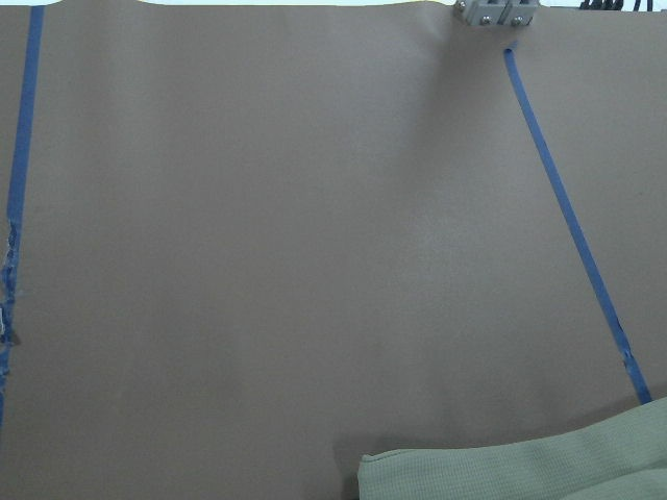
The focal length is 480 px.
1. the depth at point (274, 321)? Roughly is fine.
About 0.31 m.
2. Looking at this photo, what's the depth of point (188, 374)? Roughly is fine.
Somewhere near 0.29 m.
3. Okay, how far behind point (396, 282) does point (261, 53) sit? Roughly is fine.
Close to 0.07 m.
